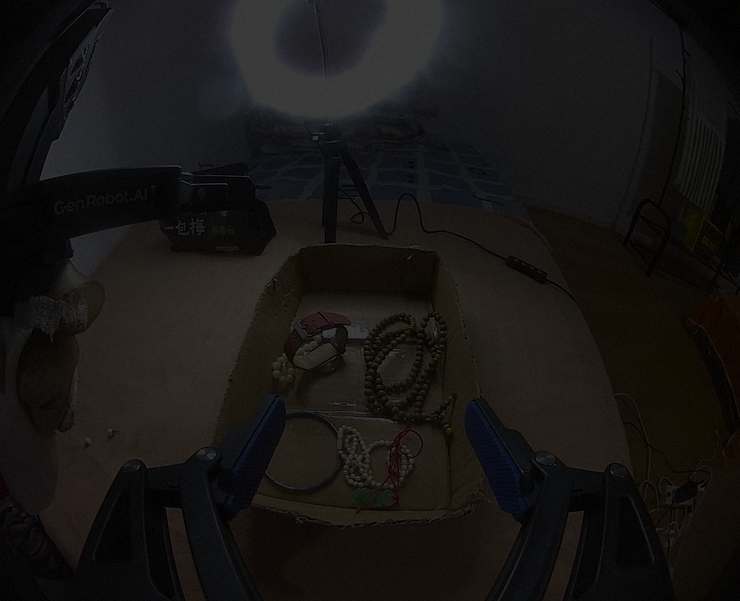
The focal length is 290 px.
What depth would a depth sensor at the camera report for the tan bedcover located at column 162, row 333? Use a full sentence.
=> As far as I can tell, the tan bedcover located at column 162, row 333 is 29.6 cm from the camera.
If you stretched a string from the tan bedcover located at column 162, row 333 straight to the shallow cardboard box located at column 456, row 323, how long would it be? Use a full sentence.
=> A straight line from the tan bedcover located at column 162, row 333 to the shallow cardboard box located at column 456, row 323 would be 35.0 cm long.
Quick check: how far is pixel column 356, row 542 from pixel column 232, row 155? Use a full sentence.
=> A string stretched from pixel column 356, row 542 to pixel column 232, row 155 would measure 122.9 cm.
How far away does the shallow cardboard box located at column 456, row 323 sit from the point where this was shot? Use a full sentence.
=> From the viewpoint of this photo, the shallow cardboard box located at column 456, row 323 is 23.7 cm away.
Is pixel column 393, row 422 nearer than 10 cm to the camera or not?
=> No.
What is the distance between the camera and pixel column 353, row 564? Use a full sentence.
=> The camera sees pixel column 353, row 564 at a depth of 14.8 cm.
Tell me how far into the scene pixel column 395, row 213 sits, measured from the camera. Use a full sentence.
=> The range from the camera to pixel column 395, row 213 is 51.0 cm.
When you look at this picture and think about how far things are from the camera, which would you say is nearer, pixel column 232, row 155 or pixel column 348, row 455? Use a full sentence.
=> Of pixel column 348, row 455 and pixel column 232, row 155, the one nearer the lens is pixel column 348, row 455.
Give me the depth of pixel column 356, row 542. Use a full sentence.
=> In this image, the depth of pixel column 356, row 542 is roughly 16.0 cm.
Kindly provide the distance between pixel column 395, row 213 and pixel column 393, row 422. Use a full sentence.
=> Pixel column 393, row 422 lies at a distance from pixel column 395, row 213 of about 40.6 cm.
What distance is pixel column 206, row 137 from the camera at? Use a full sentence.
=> Measured from the camera, pixel column 206, row 137 is 71.2 cm away.
